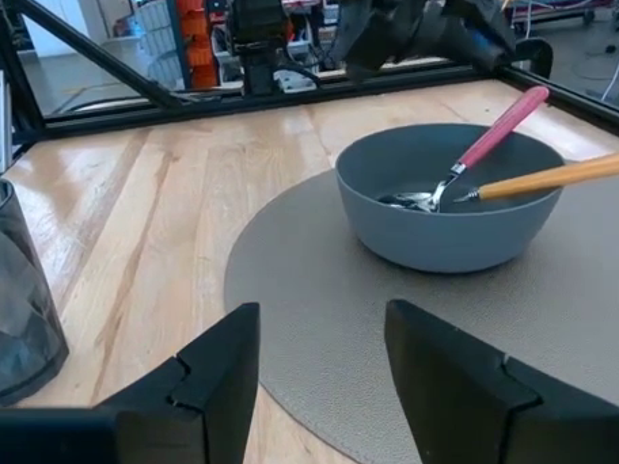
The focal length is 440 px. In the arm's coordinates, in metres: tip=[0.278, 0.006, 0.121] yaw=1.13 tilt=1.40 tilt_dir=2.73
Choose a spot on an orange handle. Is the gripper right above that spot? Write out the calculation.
Orange handle: pixel (561, 172)
Going straight down, the gripper lands: below the picture
Offset right in the picture: about 0.162 m
Offset up in the picture: about 0.178 m
Picture right, in the arm's axes = (cos(yaw), sin(yaw)) = (cos(1.13), sin(1.13)) = (0.427, 0.904)
Picture up, in the arm's axes = (-sin(yaw), cos(yaw)) = (-0.904, 0.427)
Move = offset right * picture right + offset up * picture up = 0.162 * (0.427, 0.904) + 0.178 * (-0.904, 0.427) = (-0.092, 0.222) m
Goal = tip + move = (0.278, 0.006) + (-0.092, 0.222) = (0.186, 0.228) m
Length of the move = sqrt((-0.092)^2 + 0.222^2) = 0.240 m
Lined up (within 0.02 m)? 0.240 >= 0.02, so no
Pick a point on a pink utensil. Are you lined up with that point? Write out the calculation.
Pink utensil: pixel (500, 128)
Going straight down, the gripper lands: below the picture
Offset right in the picture: about 0.155 m
Offset up in the picture: about 0.255 m
Picture right, in the arm's axes = (cos(yaw), sin(yaw)) = (cos(1.13), sin(1.13)) = (0.427, 0.904)
Picture up, in the arm's axes = (-sin(yaw), cos(yaw)) = (-0.904, 0.427)
Move = offset right * picture right + offset up * picture up = 0.155 * (0.427, 0.904) + 0.255 * (-0.904, 0.427) = (-0.164, 0.249) m
Goal = tip + move = (0.278, 0.006) + (-0.164, 0.249) = (0.114, 0.255) m
Length of the move = sqrt((-0.164)^2 + 0.249^2) = 0.298 m
Lined up (within 0.02 m)? 0.298 >= 0.02, so no
